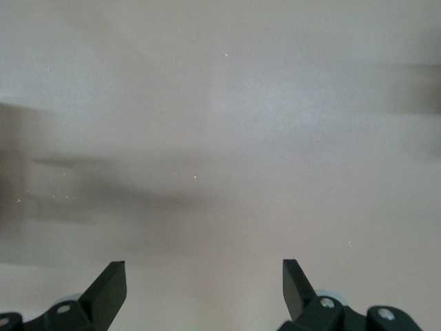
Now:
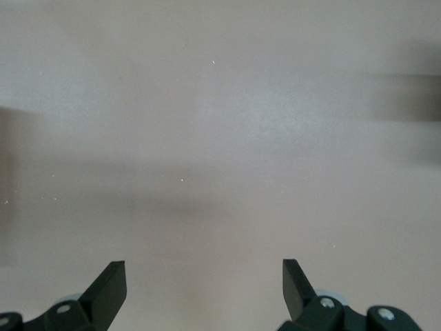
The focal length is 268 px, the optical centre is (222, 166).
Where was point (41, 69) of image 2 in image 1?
[49, 65]
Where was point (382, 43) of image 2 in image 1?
[403, 32]
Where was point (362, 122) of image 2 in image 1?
[381, 115]
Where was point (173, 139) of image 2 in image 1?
[186, 135]
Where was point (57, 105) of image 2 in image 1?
[66, 102]
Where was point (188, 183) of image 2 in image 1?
[201, 180]
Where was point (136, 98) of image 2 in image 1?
[147, 93]
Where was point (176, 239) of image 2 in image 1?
[189, 237]
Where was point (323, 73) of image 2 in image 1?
[340, 65]
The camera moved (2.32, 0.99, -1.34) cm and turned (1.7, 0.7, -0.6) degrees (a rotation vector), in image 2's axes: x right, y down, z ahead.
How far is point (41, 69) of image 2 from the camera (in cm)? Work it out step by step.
Match in image 1: (49, 65)
Lens distortion: small
With the camera's turn undone = (49, 65) rotated by (-1.7, -0.7, 0.6) degrees = (47, 71)
Parallax in x = 47 - 41 = 6 px, too small to triangulate
Depth ~ 60.6 cm
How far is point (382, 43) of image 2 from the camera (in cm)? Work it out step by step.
Match in image 1: (403, 32)
Lens distortion: small
With the camera's turn undone = (403, 32) rotated by (-1.7, -0.7, 0.6) degrees = (397, 45)
Parallax in x = 397 - 382 = 15 px
Pixels from centre = 397 - 222 = 175 px
Depth = (focal length * move right - pixels from centre * move ahead) / parallax = (268 * 2.32 - 175 * (-1.34)) / 15 = (621.76 - (-234.5)) / 15 = 856.26 / 15 = 57.1 cm
